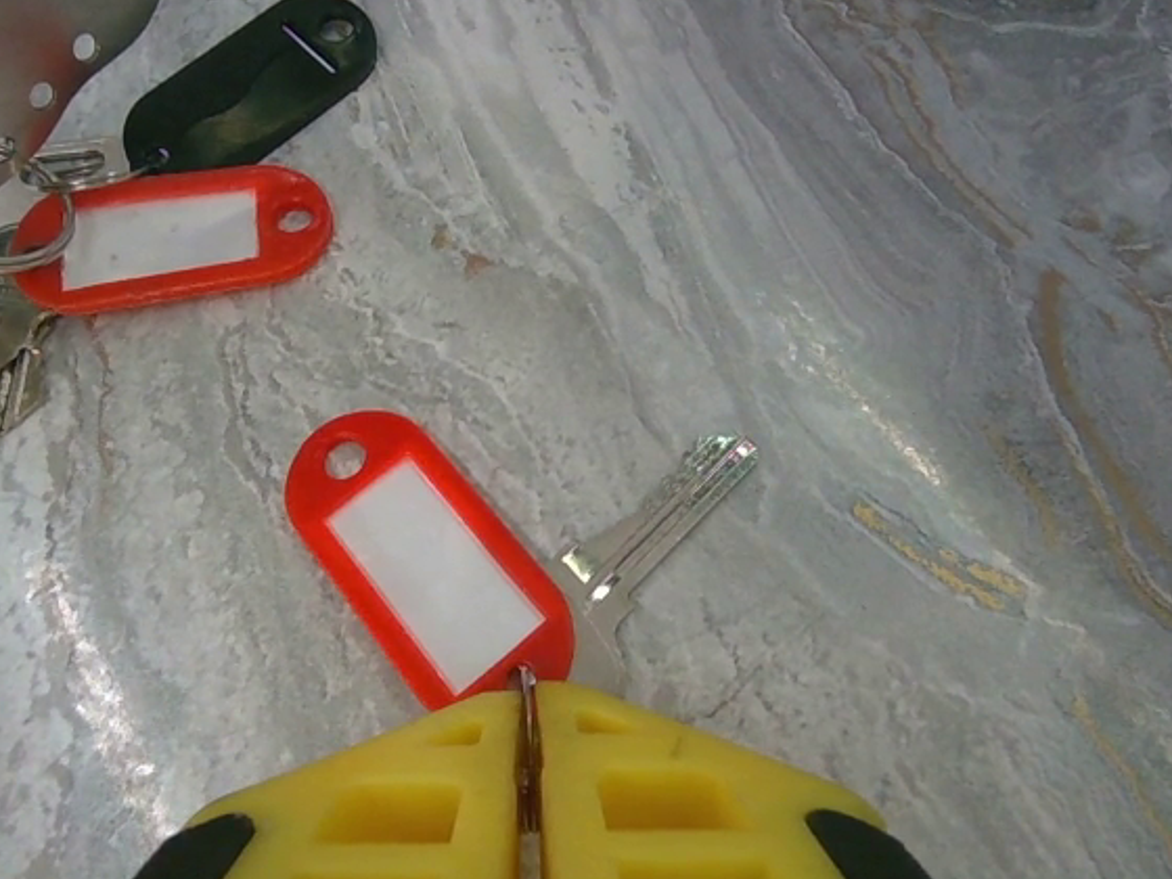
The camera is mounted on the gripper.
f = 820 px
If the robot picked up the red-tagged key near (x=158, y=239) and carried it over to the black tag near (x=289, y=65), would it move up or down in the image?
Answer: up
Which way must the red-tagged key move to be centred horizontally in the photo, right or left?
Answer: right
